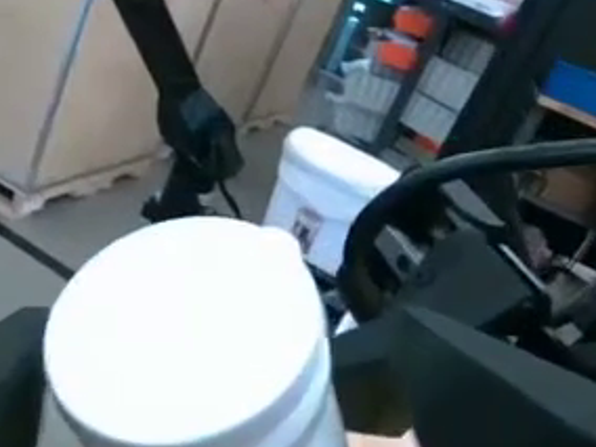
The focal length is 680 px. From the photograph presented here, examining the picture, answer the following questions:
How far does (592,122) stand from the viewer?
362.5 centimetres

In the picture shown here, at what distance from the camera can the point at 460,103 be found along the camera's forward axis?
2.601 m

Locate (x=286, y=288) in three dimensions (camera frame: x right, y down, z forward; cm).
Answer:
(-0.2, 0.9, 10.2)

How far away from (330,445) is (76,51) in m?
2.133

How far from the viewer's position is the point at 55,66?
2.042 meters

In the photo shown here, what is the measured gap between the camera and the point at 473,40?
8.885 feet

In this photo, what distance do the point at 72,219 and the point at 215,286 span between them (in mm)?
2436

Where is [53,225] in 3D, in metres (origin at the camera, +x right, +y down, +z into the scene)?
(-0.861, 0.008, 2.292)

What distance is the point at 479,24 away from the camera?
8.273 feet

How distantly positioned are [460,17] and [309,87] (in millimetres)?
1791

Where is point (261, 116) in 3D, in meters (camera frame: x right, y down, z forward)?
(-0.232, -0.638, 4.086)

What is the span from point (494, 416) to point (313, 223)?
7.639 ft

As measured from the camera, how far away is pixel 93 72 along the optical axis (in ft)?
7.176

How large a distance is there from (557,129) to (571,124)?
6.9 cm

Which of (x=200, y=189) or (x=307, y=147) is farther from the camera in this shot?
(x=307, y=147)

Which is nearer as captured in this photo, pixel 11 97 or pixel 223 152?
pixel 223 152

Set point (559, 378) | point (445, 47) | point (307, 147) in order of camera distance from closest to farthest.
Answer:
point (559, 378) < point (307, 147) < point (445, 47)

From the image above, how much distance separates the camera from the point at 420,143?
284.5 cm

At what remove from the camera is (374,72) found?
257.3 cm

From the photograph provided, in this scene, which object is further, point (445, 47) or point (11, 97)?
point (445, 47)

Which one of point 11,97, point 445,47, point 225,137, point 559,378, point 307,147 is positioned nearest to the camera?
point 559,378

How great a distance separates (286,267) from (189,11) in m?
2.783

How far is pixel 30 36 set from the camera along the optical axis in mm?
2027
